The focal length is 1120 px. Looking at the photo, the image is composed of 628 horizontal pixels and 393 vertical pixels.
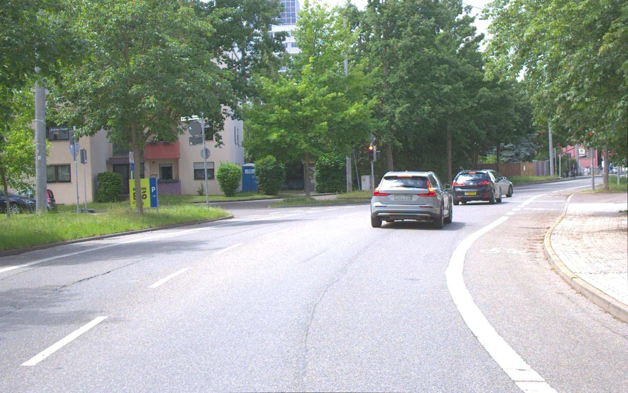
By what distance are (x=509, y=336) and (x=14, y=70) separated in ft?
57.1

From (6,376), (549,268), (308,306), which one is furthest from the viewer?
(549,268)

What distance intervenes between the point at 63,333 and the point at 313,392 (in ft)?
12.6

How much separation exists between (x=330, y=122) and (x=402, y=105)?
10326 millimetres

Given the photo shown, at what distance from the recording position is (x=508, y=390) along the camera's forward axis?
8081mm

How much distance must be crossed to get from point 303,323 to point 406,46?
2305 inches

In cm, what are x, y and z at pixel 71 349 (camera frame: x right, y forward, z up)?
(-213, 991, -138)

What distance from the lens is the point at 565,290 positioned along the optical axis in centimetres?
1535

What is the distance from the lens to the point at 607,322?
12.1 metres

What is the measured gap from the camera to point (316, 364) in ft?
29.6

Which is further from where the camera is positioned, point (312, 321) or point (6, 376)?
point (312, 321)

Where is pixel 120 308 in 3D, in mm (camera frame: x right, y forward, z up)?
(-2162, 12688, -1309)

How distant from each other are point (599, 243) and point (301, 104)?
35992 millimetres

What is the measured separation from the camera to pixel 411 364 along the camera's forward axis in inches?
361

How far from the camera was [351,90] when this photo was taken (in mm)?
61339

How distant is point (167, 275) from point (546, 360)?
28.3 ft

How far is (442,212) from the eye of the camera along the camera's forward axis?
28307 mm

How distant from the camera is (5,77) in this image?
25.3 meters

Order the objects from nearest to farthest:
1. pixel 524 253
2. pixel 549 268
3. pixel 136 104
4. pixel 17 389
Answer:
pixel 17 389
pixel 549 268
pixel 524 253
pixel 136 104

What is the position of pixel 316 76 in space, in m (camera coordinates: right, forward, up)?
(0.22, 59.09, 6.09)

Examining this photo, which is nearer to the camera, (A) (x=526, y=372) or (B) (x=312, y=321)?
(A) (x=526, y=372)

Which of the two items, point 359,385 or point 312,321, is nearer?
point 359,385

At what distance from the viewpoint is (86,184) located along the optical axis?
72.6 meters
